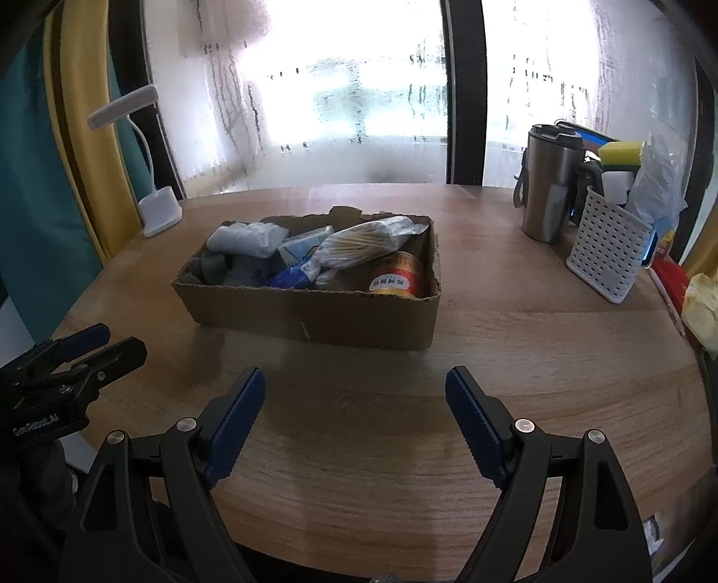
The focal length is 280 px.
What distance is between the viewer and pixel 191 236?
0.459m

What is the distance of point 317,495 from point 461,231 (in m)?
0.371

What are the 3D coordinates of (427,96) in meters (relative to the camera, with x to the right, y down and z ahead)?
(0.149, -0.406, 0.451)

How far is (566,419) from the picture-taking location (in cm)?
16.6

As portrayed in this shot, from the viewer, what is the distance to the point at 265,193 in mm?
565

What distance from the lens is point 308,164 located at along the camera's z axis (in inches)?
23.52

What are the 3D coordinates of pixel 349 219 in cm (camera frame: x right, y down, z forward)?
(-0.6, -8.0, 29.0)

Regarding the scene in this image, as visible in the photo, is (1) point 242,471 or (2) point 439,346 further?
(2) point 439,346

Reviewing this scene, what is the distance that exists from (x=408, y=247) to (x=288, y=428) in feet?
0.706

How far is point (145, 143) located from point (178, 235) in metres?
0.242

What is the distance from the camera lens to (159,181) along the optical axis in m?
0.633

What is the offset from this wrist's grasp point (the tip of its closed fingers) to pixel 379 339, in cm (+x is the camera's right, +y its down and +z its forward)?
(2.0, 0.2, 10.4)

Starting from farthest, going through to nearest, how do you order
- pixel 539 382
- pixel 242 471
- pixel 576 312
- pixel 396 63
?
1. pixel 396 63
2. pixel 576 312
3. pixel 539 382
4. pixel 242 471

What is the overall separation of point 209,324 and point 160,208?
16.63 inches

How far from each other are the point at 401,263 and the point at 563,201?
10.48 inches

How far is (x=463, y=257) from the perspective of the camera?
33.4 cm

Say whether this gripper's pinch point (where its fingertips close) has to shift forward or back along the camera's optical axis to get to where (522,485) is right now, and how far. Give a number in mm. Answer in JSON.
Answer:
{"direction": "back", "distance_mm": 81}

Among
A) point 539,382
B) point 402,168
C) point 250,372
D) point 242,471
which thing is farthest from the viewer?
point 402,168

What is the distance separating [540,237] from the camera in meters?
0.339

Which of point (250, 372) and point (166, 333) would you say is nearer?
point (250, 372)

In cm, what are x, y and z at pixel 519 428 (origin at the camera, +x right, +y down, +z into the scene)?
(5.2, 4.3, 6.9)

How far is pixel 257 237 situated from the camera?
27.4 centimetres

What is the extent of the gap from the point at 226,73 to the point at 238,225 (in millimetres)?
481

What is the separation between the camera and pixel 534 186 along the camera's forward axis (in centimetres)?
30.4

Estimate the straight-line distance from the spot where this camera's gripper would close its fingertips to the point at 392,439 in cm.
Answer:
9.7

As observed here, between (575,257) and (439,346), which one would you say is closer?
(439,346)

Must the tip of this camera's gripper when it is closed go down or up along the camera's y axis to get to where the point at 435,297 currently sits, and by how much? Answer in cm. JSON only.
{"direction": "up", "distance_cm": 3.4}
